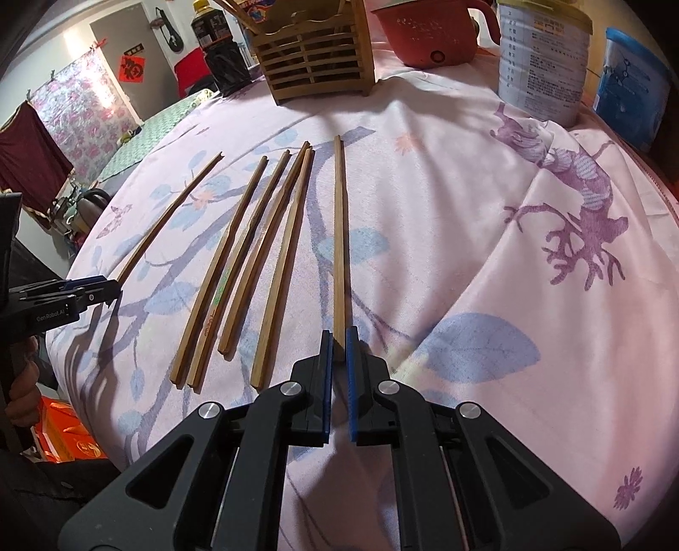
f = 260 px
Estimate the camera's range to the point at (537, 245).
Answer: It's 0.132 m away.
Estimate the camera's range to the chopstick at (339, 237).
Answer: It's 0.164 m away.
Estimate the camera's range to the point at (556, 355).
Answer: It's 0.097 m away.
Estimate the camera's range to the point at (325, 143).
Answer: It's 0.231 m away.
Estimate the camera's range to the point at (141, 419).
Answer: It's 0.113 m away.
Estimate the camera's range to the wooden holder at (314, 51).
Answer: It's 0.239 m away.
